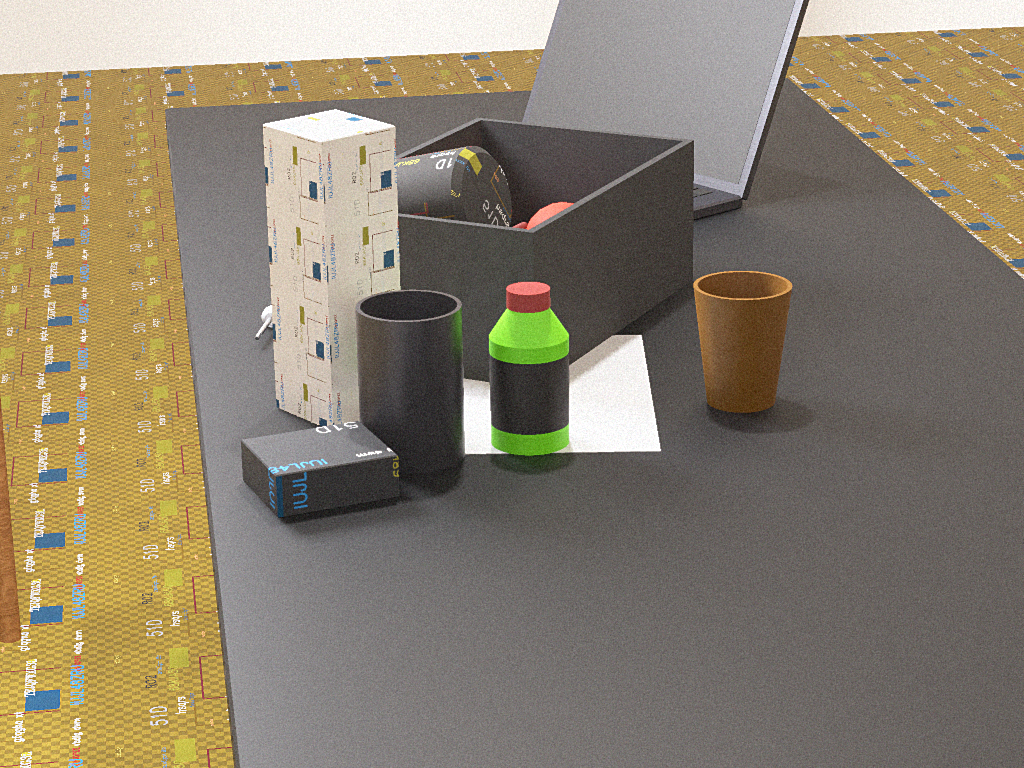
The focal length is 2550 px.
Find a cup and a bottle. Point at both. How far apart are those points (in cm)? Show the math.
Cup: at (742, 337), depth ≈ 180.4 cm
Bottle: at (529, 375), depth ≈ 173.5 cm
Gap in the image plane ≈ 15.3 cm
Depth gap = 180.4 - 173.5 = 6.9 cm
Distance = sqrt(gap in the image plane^2 + depth gap^2) = sqrt(15.3^2 + 6.9^2) = 16.8 cm
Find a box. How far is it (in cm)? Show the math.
Location: (319, 469)
Edges: (244, 481), (397, 456)
Size in the image = sqrt((397 - 244)^2 + (481 - 456)^2) = 155 px
Real size ≈ 10.7 cm
Distance = focal length * real size / size in the image = 2550 * 10.7 / 155 = 176.0 cm
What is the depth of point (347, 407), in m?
1.81
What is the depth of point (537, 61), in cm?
629.5
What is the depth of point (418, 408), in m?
1.71
